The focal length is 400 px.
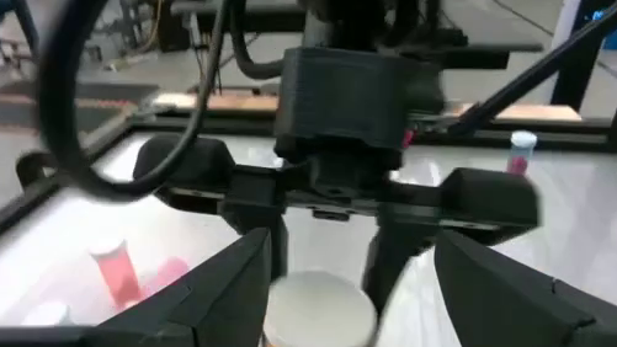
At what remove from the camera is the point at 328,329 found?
0.481ft

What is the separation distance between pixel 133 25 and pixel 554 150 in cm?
427.6

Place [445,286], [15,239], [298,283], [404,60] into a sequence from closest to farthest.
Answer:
1. [445,286]
2. [404,60]
3. [298,283]
4. [15,239]

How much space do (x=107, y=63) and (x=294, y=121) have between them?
426.6cm

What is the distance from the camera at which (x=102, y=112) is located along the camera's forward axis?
2842mm

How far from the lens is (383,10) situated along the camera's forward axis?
18.0 cm

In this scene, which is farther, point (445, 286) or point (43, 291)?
point (43, 291)

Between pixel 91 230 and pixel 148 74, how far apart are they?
344.7 centimetres

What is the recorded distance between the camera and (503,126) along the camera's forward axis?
57.6 cm

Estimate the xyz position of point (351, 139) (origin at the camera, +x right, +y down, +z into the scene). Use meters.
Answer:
(0.016, -0.012, 0.144)

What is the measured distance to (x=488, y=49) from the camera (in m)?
0.808

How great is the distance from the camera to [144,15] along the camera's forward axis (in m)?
4.027

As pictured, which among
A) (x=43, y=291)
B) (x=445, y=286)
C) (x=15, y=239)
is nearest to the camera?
(x=445, y=286)

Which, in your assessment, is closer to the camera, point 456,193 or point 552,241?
point 456,193

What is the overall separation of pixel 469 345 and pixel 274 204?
0.106 meters

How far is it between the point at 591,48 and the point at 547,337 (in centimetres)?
53.5

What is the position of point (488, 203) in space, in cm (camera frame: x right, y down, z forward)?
(7.8, 1.3, 17.0)

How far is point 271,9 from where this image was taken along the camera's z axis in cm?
81.4

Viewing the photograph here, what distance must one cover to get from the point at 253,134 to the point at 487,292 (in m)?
0.546

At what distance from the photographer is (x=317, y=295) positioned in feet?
0.535

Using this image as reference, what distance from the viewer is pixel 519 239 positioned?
1.265 ft

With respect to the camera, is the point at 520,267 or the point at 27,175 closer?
the point at 520,267

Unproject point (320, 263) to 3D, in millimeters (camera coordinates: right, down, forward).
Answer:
(12, 84, 369)
